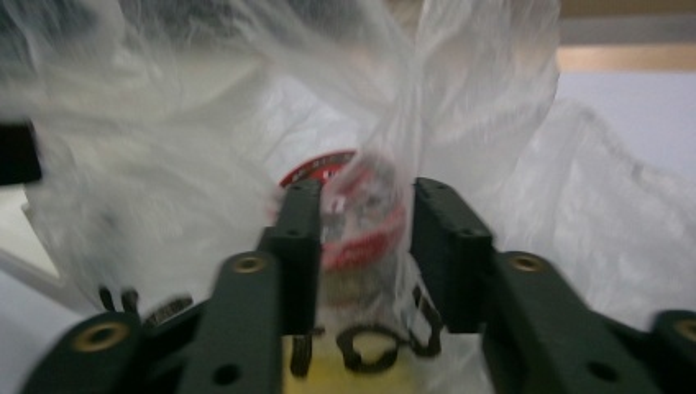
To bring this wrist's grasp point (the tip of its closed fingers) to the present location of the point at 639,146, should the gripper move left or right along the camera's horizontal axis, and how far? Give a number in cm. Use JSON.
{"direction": "right", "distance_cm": 19.6}

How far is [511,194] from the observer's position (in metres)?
0.203

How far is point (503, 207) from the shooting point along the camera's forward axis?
201 mm

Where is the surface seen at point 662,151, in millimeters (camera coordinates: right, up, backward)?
(214, 30, -241)

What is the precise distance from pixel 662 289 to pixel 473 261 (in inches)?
6.26

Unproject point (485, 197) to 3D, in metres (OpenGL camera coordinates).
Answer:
(0.079, -0.001, -0.204)

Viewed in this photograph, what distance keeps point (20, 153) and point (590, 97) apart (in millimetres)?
370

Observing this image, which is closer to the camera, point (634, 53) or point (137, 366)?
point (137, 366)

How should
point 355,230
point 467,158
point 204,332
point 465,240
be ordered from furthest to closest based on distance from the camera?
1. point 467,158
2. point 355,230
3. point 465,240
4. point 204,332

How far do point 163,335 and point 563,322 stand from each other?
66 millimetres

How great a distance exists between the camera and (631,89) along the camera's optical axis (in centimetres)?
29.8

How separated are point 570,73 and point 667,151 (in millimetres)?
131

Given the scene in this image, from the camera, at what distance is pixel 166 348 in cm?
6.2

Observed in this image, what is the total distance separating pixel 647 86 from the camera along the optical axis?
0.297 m

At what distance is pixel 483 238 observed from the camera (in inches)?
2.93

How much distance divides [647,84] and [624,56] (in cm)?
9.6

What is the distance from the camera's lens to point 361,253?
12.8cm

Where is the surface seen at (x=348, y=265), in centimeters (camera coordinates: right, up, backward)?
(0.1, -2.5, -13.0)

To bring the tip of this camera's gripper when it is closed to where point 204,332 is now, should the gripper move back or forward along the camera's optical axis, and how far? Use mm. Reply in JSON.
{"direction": "back", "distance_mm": 60}

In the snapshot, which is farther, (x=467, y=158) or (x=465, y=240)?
(x=467, y=158)

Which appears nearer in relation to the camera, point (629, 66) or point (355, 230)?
point (355, 230)

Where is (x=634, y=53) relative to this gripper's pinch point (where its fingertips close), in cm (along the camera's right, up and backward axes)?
(29.0, 15.6, -25.7)

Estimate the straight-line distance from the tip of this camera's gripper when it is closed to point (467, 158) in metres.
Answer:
0.113

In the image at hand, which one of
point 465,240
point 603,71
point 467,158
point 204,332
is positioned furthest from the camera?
point 603,71

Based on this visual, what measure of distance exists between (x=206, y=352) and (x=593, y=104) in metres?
0.347

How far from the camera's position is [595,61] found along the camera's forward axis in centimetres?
37.5

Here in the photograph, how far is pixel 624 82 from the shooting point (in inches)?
12.08
